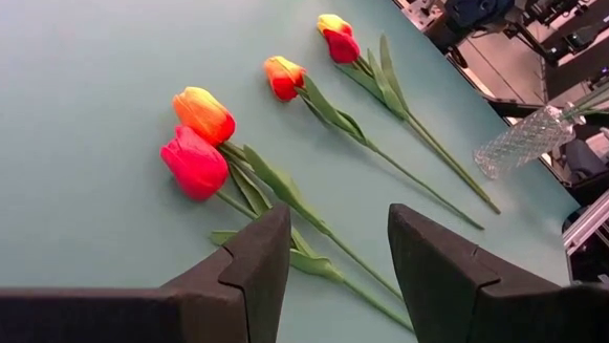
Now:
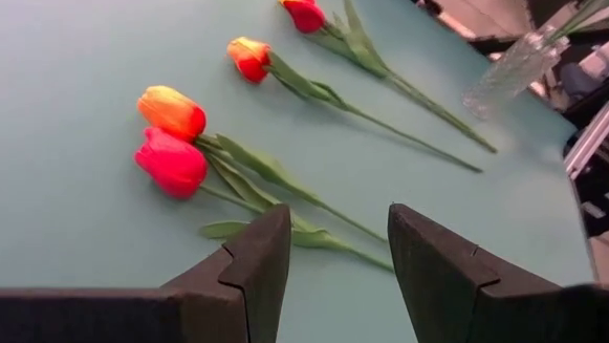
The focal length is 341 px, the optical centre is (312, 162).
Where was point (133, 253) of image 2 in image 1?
[141, 246]
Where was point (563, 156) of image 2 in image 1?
[562, 230]
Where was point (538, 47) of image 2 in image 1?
[556, 120]
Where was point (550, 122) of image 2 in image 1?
[555, 194]
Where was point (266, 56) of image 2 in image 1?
[301, 78]
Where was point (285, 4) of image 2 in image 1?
[324, 32]
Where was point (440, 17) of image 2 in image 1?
[465, 72]
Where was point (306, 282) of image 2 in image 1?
[301, 308]
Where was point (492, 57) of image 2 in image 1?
[509, 120]
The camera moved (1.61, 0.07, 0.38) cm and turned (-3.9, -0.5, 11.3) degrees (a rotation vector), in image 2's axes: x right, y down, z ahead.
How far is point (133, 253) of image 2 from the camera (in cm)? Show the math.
In image 1: (141, 246)
Lens distortion: small
With the camera's turn undone = (141, 246) rotated by (3.9, 0.5, -11.3) degrees = (165, 252)
Disparity in x = 165 - 133 = 32 px
Pixels from centre = 165 - 312 = -147 px
Depth = (focal length * move right - pixels from centre * move ahead) / disparity = (341 * 1.61 - (-147) * 0.38) / 32 = (549.01 - (-55.86)) / 32 = 604.87 / 32 = 18.9 cm
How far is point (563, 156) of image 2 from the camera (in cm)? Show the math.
In image 1: (562, 230)
Lens distortion: small
With the camera's turn undone = (562, 230) rotated by (3.9, 0.5, -11.3) degrees = (571, 156)
Disparity in x = 571 - 563 = 8 px, too small to triangulate
Estimated depth ≈ 53.6 cm
